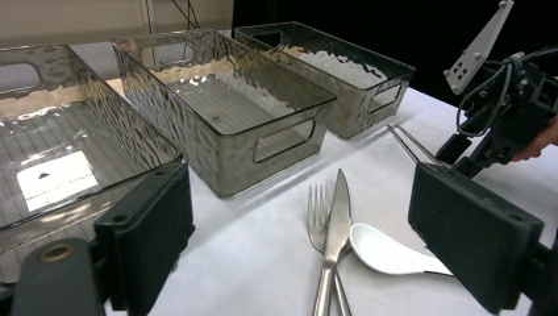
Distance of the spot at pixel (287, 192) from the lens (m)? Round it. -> 0.30
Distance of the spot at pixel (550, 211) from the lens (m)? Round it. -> 0.33
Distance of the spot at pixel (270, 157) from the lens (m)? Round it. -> 0.29
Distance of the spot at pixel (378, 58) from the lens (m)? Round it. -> 0.45
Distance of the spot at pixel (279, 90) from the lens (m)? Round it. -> 0.38
